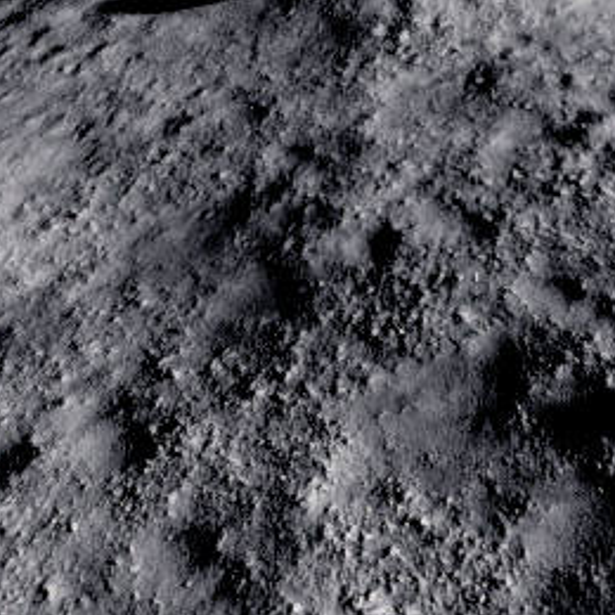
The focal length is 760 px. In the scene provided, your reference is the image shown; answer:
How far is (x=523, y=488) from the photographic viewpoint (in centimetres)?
530

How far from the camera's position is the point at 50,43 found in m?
13.4

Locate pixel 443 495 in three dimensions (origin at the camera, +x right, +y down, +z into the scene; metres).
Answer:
(1.01, 1.40, 5.39)

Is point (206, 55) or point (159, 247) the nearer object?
point (159, 247)

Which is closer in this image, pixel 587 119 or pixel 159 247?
pixel 159 247

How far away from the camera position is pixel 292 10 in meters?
13.0

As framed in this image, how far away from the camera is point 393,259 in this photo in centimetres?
789

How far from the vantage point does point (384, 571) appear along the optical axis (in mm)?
4850

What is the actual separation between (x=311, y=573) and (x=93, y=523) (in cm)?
181

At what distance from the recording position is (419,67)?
1125 centimetres

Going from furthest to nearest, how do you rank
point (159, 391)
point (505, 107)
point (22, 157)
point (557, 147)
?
point (22, 157) > point (505, 107) > point (557, 147) > point (159, 391)

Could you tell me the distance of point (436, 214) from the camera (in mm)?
8416

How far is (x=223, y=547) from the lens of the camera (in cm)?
526

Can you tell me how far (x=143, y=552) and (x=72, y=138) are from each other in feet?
23.5

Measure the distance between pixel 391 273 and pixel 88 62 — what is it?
722 centimetres

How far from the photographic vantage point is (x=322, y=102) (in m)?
10.9

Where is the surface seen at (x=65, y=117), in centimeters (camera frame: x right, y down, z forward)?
(-323, -246, 1156)

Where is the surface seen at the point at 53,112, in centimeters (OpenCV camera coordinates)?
(-342, -255, 1171)

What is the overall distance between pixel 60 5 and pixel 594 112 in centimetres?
938

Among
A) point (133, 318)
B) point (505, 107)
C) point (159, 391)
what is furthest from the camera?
point (505, 107)

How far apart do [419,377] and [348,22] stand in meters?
7.61

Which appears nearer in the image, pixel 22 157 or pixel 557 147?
pixel 557 147

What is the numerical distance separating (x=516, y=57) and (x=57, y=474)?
854 centimetres
